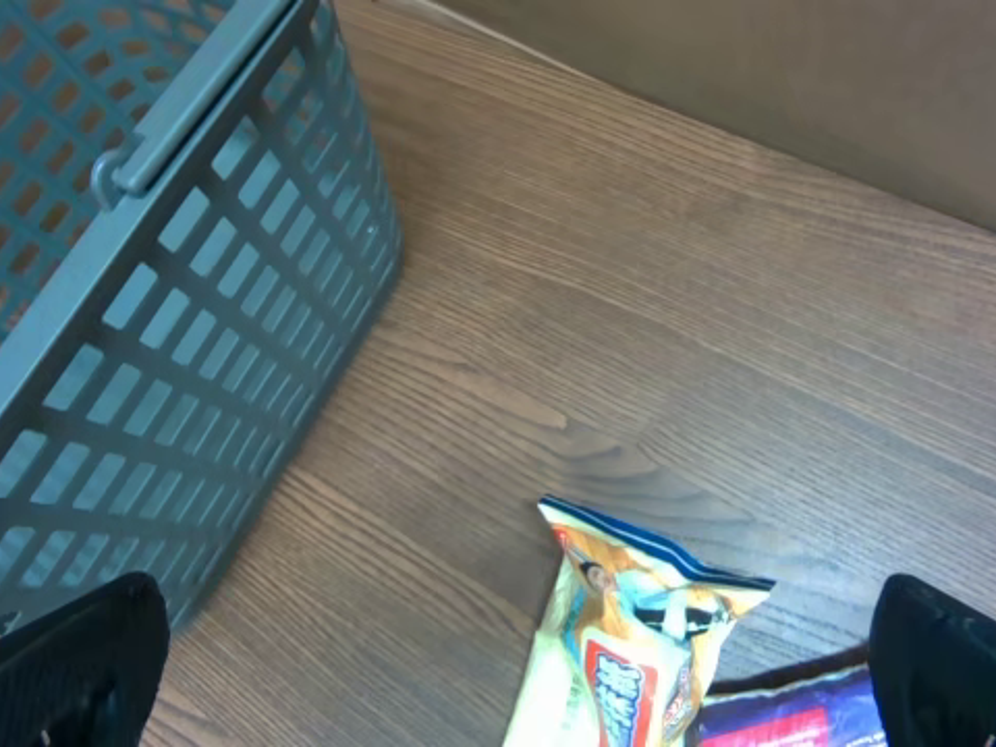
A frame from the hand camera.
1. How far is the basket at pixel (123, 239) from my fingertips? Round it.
The basket is 8 inches away.
